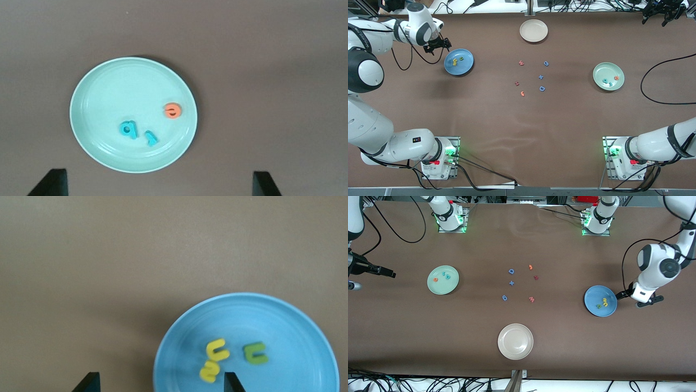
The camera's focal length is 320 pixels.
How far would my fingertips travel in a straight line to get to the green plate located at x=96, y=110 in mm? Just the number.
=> 371
